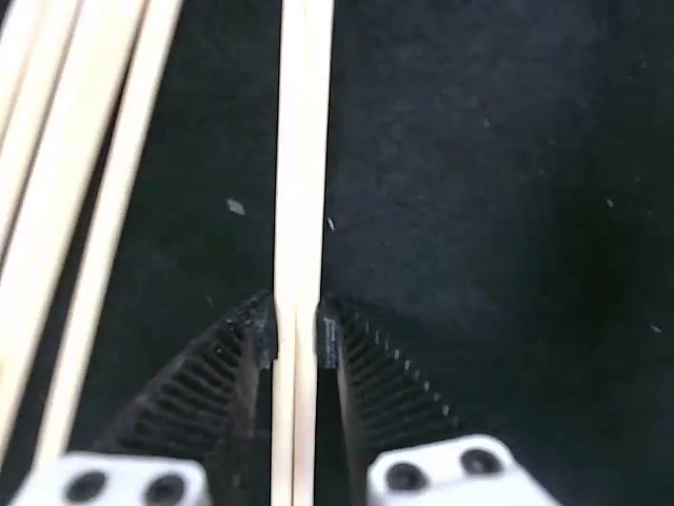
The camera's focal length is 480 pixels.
In this image, the depth of the spot at (123, 469) is roughly 2.9 inches.
In this image, the depth of the spot at (450, 153) is roughly 4.7 inches.
In this image, the depth of the spot at (271, 295) is roughly 4.8 inches.
